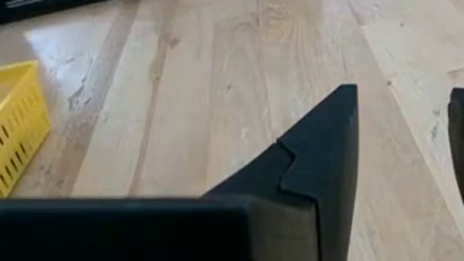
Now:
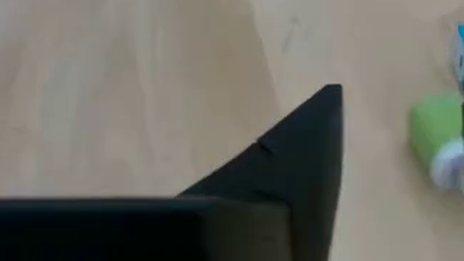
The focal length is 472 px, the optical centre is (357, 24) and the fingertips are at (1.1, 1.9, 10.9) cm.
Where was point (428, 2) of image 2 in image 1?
out of view
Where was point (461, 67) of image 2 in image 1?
out of view
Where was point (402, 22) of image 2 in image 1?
out of view
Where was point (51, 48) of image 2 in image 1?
[230, 143]
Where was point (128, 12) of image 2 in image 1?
[288, 111]
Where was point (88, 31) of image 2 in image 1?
[258, 127]
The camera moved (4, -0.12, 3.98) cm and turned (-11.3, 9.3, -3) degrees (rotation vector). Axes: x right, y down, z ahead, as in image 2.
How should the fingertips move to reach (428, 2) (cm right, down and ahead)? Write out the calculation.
Match in image 1: out of view, so can't triangulate
Depth: about 31.6 cm
Right of the camera = (x - centre x) * depth / focal length = (428 - 357) * 31.6 / 472 = 4.8 cm
Down from the camera = (y - centre y) * depth / focal length = (2 - 24) * 31.6 / 472 = -1.5 cm
Offset = (right, down, depth) - fingertips = (4.8, -1.5, 31.6) - (1.1, 1.9, 10.9) = (3.7, -3.4, 20.7) cm
Would closing now pinch that exact spot? no
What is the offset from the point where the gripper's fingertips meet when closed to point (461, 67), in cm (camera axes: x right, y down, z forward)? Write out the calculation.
Match in image 1: out of view, so can't triangulate
Depth: about 25.3 cm
Right of the camera = (x - centre x) * depth / focal length = (461 - 357) * 25.3 / 472 = 5.6 cm
Down from the camera = (y - centre y) * depth / focal length = (67 - 24) * 25.3 / 472 = 2.3 cm
Offset = (right, down, depth) - fingertips = (5.6, 2.3, 25.3) - (1.1, 1.9, 10.9) = (4.5, 0.4, 14.4) cm
Would closing now pinch that exact spot? no
